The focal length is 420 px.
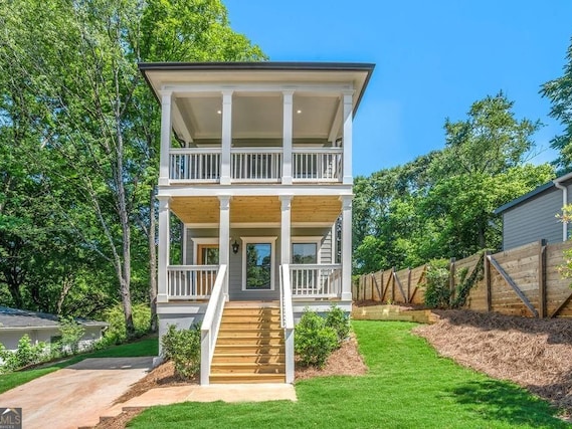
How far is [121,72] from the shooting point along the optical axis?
18.0 metres

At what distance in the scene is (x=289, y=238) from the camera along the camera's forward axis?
10.7m

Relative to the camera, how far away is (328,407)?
19.6 ft

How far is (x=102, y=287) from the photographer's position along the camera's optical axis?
82.0 feet

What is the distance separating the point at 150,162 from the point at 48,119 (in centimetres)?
441

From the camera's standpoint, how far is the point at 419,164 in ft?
142

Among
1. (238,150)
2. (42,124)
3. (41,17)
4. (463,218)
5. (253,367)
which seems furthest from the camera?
(463,218)

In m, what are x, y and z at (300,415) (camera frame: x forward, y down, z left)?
(5.62, 2.67, -0.19)

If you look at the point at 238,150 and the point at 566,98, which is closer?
the point at 238,150

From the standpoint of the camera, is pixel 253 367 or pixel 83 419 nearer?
pixel 83 419

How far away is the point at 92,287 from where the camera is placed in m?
24.7

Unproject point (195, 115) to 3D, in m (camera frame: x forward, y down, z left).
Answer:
(12.80, -3.02, 2.75)

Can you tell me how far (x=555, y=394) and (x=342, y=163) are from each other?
678cm

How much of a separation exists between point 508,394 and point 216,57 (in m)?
18.3

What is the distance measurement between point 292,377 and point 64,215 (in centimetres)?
1433

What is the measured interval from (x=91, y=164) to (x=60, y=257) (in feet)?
21.1

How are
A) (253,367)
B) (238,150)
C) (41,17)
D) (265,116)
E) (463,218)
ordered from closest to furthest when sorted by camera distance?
(253,367) < (238,150) < (265,116) < (41,17) < (463,218)

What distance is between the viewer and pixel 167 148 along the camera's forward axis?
10.8 metres

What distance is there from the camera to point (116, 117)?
17408 millimetres

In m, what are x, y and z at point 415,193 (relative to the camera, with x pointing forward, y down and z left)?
(41.42, -2.06, -12.64)

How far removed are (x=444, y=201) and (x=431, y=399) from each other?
19854mm

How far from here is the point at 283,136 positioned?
10.8 m

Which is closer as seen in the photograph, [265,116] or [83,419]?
[83,419]
